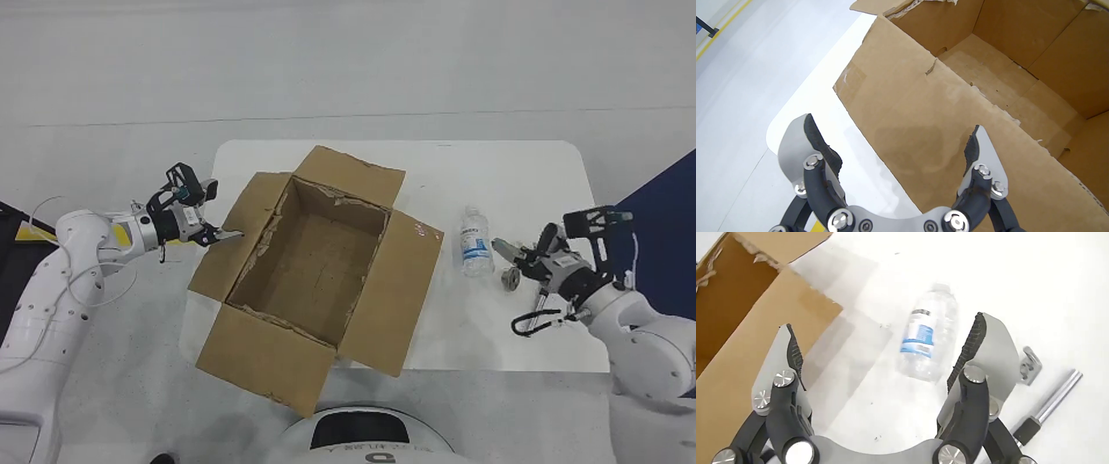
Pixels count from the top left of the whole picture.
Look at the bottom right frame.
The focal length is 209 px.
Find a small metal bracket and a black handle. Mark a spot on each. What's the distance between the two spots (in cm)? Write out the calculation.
Small metal bracket: pixel (1028, 365), depth ~ 28.2 cm
Black handle: pixel (1028, 430), depth ~ 26.1 cm
Difference in the image plane ~ 8.4 cm
Depth difference = 28.2 - 26.1 = 2.1 cm
Straight-line distance = sqrt(difference in the image plane**2 + depth difference**2) = sqrt(8.4**2 + 2.1**2) = 8.7 cm
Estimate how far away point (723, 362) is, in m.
0.29
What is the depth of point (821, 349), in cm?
43.5
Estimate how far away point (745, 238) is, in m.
0.39
